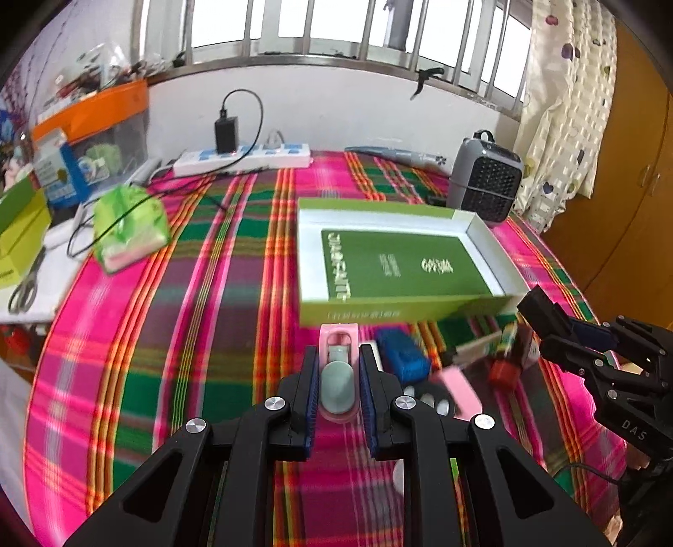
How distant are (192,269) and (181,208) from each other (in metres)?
0.14

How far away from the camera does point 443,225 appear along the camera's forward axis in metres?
0.32

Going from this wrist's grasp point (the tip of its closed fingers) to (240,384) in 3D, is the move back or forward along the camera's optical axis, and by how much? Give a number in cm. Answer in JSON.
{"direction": "forward", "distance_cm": 3.6}

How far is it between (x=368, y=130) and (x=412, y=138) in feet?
0.43

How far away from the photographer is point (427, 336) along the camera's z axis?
21.2cm

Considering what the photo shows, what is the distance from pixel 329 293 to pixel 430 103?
0.64m

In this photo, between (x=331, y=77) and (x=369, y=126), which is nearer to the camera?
(x=331, y=77)

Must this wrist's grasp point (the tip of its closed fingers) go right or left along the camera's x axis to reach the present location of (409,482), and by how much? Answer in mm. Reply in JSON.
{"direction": "right", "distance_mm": 18}

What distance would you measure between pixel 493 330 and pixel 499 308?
0.079 feet

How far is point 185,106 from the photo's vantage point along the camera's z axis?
42.5cm

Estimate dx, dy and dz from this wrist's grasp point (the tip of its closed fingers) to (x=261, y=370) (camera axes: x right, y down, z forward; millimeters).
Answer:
(-54, 26, 46)

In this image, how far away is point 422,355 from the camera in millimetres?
166

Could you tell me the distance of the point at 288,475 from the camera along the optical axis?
0.13 meters

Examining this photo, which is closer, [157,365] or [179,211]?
[157,365]

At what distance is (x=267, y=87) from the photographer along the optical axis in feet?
1.48

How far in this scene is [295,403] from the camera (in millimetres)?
76

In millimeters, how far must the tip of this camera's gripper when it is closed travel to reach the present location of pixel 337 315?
67

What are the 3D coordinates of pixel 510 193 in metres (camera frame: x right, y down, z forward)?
(0.262, -0.139, 0.306)

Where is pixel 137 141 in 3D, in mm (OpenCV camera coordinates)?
(-455, -332, 392)

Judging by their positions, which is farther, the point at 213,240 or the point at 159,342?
the point at 213,240

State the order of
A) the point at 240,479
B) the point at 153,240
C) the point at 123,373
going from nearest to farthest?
the point at 240,479 → the point at 123,373 → the point at 153,240

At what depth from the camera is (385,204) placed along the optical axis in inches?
11.41

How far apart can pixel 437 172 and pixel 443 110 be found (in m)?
0.28

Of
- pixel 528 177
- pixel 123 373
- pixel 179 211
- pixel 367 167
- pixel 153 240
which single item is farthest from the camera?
pixel 528 177

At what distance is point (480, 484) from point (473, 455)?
1.2 centimetres

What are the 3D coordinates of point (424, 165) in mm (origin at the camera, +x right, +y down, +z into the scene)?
(184, -250, 472)

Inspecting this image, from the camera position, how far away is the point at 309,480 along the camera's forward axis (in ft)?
0.42
